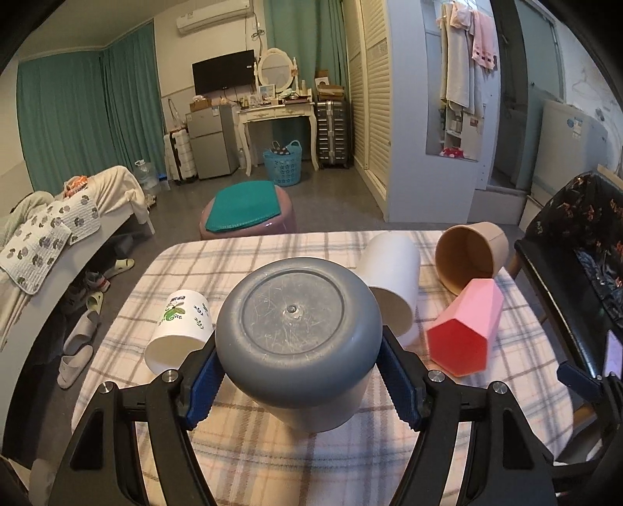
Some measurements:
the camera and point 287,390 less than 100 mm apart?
yes

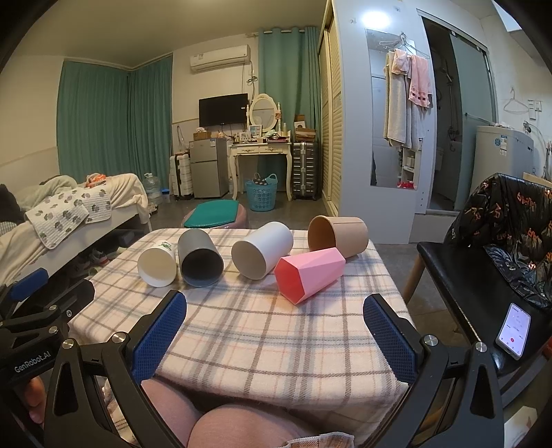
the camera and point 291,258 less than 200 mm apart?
no

